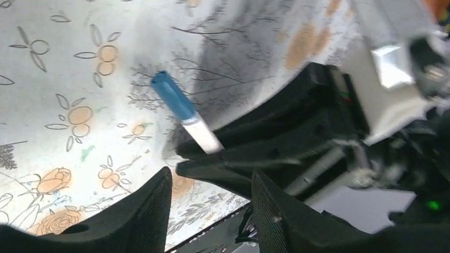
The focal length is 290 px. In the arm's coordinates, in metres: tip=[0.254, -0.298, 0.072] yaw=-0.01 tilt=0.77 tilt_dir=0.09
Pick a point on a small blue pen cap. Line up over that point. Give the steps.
Small blue pen cap: pixel (163, 85)
Where the gripper would land: (141, 111)
Offset right in the picture ≈ 0.005 m
Offset up in the picture ≈ 0.030 m
Picture right, in the arm's axes = (cos(yaw), sin(yaw)) = (cos(-0.01), sin(-0.01)) = (1.000, -0.010)
Picture up, in the arm's axes = (-sin(yaw), cos(yaw)) = (0.010, 1.000)
Move = offset right × picture right + offset up × picture up = 0.005 × (1.000, -0.010) + 0.030 × (0.010, 1.000) = (0.005, 0.030) m
Target = tip + move = (0.254, -0.298) + (0.005, 0.030) = (0.259, -0.268) m
Distance to move = √(0.005² + 0.030²) = 0.030 m
Lined up before moving (within 0.02 m)? 0.030 ≥ 0.02, so no
